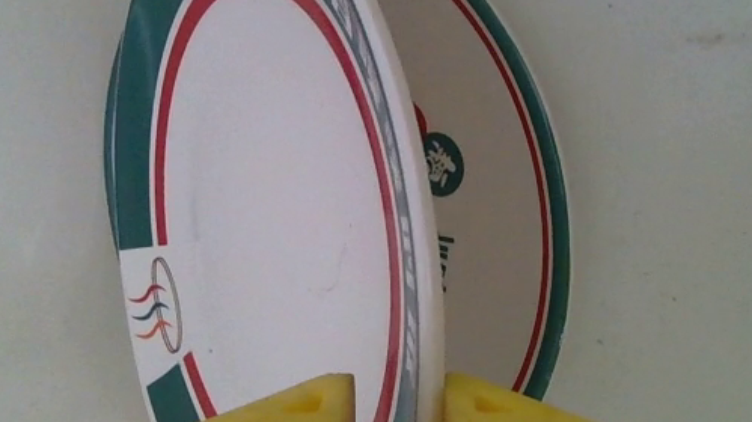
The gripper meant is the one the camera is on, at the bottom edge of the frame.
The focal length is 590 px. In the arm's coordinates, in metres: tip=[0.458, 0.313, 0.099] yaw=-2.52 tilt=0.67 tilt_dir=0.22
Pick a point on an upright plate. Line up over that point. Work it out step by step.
Upright plate: pixel (256, 202)
Going straight down, the gripper lands at: (551, 284)
Offset right in the picture ≈ -0.087 m
Offset up in the picture ≈ 0.011 m
Picture right, in the arm's axes = (cos(yaw), sin(yaw)) = (cos(-2.52), sin(-2.52)) = (-0.813, -0.582)
Picture up, in the arm's axes = (-sin(yaw), cos(yaw)) = (0.582, -0.813)
Move = offset right × picture right + offset up × picture up = -0.087 × (-0.813, -0.582) + 0.011 × (0.582, -0.813) = (0.077, 0.042) m
New position = tip + move = (0.458, 0.313) + (0.077, 0.042) = (0.535, 0.355) m
Length of the move = √(0.077² + 0.042²) = 0.088 m
Lined up before moving (within 0.02 m)? 0.088 ≥ 0.02, so no
